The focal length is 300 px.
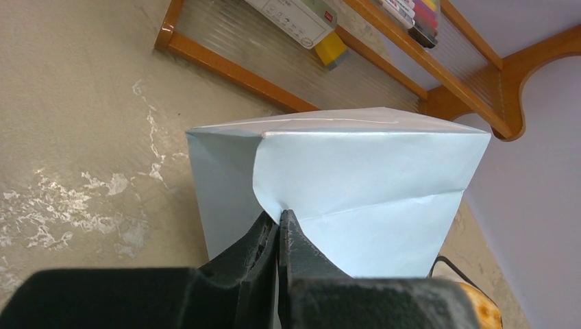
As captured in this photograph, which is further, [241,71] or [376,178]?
[241,71]

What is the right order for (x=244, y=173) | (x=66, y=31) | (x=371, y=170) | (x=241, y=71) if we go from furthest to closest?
(x=241, y=71)
(x=66, y=31)
(x=371, y=170)
(x=244, y=173)

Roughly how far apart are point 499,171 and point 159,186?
0.622 meters

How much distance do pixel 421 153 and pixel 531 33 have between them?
42.9 cm

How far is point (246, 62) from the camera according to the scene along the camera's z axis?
371 millimetres

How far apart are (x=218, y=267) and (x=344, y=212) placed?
11.5 centimetres

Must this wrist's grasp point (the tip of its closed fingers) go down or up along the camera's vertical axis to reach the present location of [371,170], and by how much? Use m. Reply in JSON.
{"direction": "up", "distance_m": 0.022}

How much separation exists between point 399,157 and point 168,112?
0.236 meters

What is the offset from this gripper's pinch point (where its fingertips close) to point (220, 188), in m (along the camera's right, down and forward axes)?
(-0.037, -0.011, 0.026)

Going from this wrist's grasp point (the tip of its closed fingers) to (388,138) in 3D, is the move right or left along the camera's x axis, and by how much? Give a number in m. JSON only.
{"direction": "right", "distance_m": 0.063}

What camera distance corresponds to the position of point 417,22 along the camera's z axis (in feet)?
1.042

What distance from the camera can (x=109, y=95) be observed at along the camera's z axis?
0.276m

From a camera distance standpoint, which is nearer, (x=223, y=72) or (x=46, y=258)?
(x=46, y=258)

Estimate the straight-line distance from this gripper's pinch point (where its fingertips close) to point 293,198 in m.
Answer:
0.013

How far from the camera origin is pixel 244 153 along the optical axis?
0.145 meters

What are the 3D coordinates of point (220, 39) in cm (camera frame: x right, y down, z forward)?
(-8.9, -15.5, 35.5)

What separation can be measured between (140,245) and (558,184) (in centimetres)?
67.8

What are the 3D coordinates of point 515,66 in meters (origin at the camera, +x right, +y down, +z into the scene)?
(0.356, -0.162, 0.470)

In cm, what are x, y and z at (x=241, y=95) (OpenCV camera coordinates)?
(-6.5, -8.9, 36.3)

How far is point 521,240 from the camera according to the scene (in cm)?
63.3

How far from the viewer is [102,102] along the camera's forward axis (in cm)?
27.1

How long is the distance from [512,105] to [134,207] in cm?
54.0

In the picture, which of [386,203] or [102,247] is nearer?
[386,203]

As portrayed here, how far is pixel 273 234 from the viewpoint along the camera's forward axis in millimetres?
121

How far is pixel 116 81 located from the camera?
282 mm

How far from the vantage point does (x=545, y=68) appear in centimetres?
46.1

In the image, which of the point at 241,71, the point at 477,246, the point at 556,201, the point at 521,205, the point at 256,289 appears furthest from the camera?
the point at 477,246
